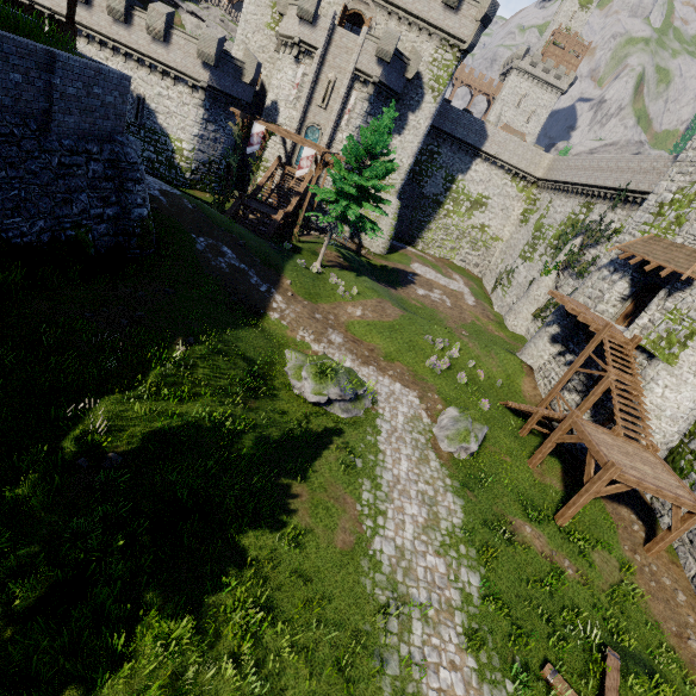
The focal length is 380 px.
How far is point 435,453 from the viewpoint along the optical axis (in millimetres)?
15735

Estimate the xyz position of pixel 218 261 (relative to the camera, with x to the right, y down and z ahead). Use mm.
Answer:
(-6551, -4395, 19219)

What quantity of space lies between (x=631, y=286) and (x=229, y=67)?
32.7 m

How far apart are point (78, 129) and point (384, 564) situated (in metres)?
15.7

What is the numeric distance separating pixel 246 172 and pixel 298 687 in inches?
1566

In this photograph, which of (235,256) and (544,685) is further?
(235,256)

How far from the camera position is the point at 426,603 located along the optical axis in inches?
397

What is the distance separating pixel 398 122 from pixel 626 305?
87.3 ft

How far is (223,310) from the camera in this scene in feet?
52.1

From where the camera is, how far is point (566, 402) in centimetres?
1966

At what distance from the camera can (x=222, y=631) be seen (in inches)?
307

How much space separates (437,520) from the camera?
41.6ft

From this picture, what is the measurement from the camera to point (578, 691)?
9.72 m

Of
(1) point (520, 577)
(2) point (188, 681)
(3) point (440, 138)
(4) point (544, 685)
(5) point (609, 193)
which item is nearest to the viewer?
(2) point (188, 681)

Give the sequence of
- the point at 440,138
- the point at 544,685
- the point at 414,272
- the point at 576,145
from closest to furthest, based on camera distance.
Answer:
the point at 544,685, the point at 414,272, the point at 440,138, the point at 576,145

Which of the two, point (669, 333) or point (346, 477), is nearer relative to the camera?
point (346, 477)

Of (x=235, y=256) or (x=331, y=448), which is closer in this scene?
(x=331, y=448)

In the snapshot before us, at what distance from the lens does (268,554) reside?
9.45m

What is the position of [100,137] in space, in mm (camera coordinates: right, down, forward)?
(-8328, -7095, 12651)

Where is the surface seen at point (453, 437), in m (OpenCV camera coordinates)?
(4.46, 3.79, 16.22)

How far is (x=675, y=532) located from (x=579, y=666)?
7391 millimetres

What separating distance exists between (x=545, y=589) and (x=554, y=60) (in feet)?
284

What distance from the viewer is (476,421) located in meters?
17.5
